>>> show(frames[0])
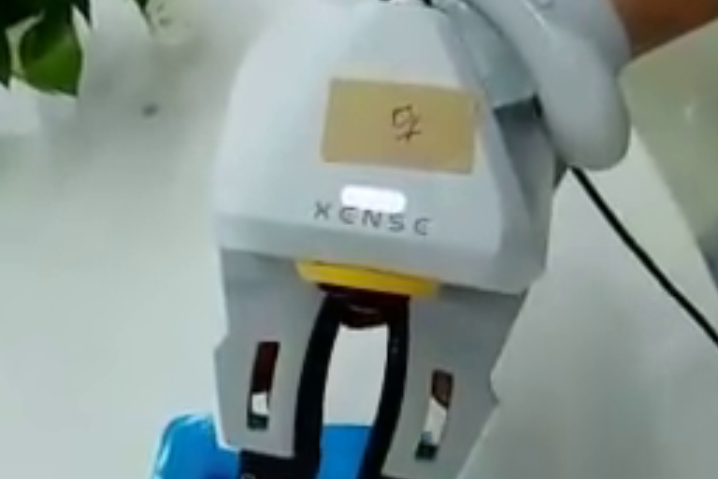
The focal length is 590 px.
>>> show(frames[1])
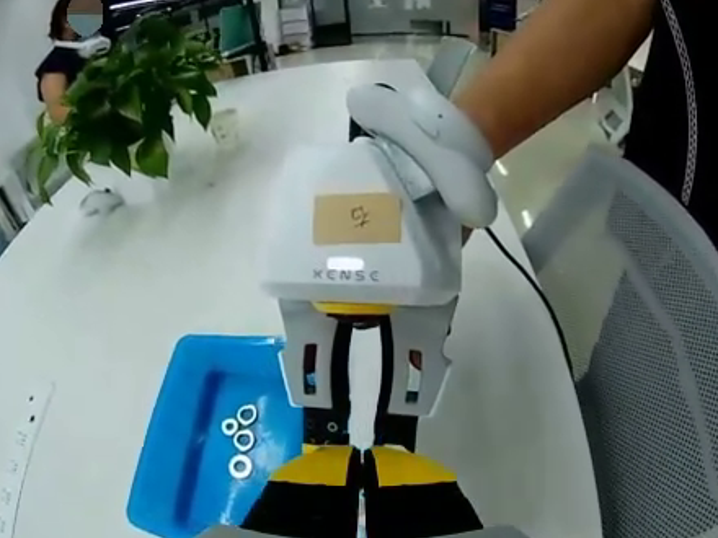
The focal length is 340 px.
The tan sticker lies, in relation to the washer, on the right side of it in the image.
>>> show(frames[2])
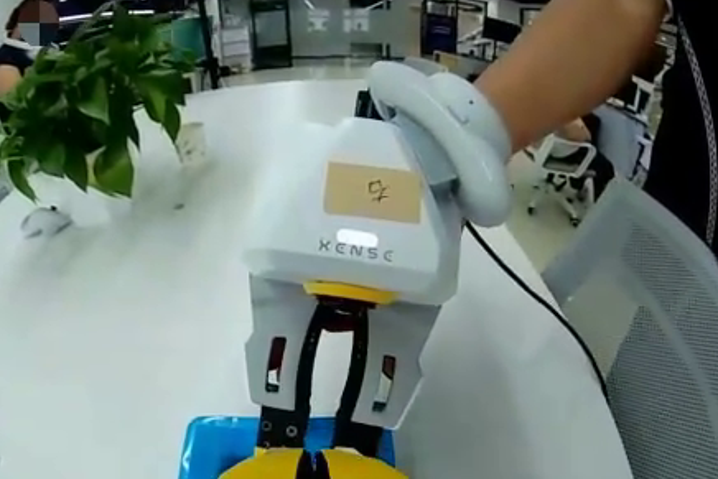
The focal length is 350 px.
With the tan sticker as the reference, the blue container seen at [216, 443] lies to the left in the picture.
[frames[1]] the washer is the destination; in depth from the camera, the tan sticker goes farther
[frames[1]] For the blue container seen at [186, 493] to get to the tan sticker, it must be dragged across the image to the right.
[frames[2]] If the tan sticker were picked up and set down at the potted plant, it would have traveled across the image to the left.
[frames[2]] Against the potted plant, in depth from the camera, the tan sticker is closer.
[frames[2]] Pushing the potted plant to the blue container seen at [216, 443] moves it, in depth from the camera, closer
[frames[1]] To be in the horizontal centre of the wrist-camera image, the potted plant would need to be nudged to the right.
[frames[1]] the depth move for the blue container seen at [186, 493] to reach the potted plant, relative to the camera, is farther
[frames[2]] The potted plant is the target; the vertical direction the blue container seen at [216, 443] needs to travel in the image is up.
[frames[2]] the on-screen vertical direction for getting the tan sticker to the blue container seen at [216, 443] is down
